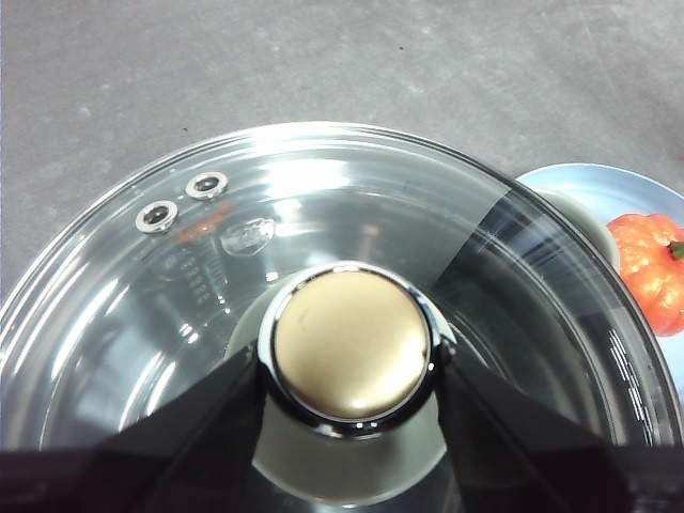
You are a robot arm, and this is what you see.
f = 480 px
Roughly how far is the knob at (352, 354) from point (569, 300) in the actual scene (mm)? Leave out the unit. 97
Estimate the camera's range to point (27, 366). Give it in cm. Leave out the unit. 15.5
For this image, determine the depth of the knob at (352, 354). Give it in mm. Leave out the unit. 112
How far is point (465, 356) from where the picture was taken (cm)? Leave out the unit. 11.8
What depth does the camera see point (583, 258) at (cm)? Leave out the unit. 17.4
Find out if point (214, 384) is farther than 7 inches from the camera no
